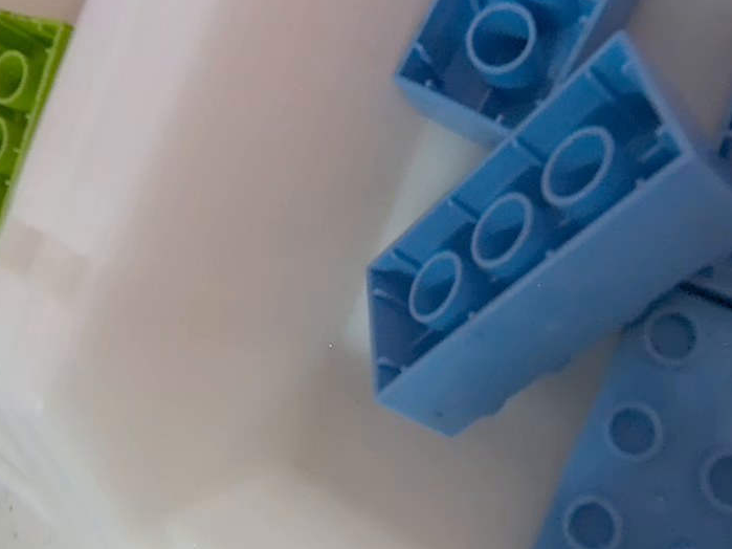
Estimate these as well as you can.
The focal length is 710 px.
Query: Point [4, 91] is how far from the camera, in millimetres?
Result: Maybe 188 millimetres.
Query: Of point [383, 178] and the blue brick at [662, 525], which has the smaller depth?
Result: The blue brick at [662, 525] is nearer.
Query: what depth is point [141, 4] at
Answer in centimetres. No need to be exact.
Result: Its depth is about 10 centimetres.
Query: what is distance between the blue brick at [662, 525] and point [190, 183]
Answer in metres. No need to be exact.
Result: My estimate is 0.09 metres.
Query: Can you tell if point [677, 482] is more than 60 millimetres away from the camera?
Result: Yes.
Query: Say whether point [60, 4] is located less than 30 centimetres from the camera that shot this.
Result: Yes.
